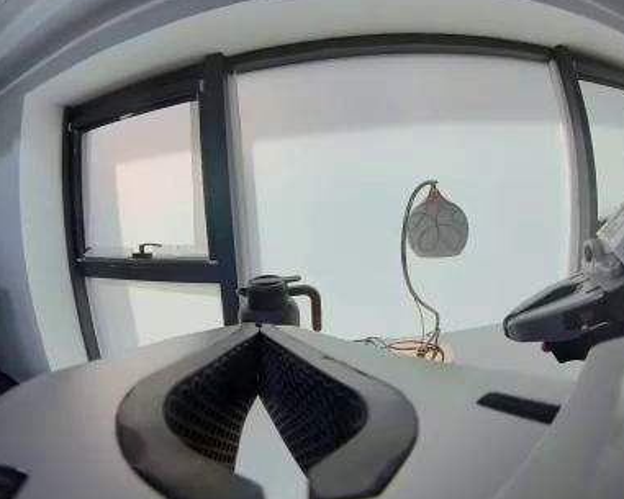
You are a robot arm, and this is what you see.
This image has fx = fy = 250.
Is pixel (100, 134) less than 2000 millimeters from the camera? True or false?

true

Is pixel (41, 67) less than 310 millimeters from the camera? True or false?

false

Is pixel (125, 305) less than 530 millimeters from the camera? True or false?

false

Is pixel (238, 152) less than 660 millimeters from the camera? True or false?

false

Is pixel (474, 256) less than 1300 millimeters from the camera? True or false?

true

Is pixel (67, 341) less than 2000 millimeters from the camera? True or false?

true

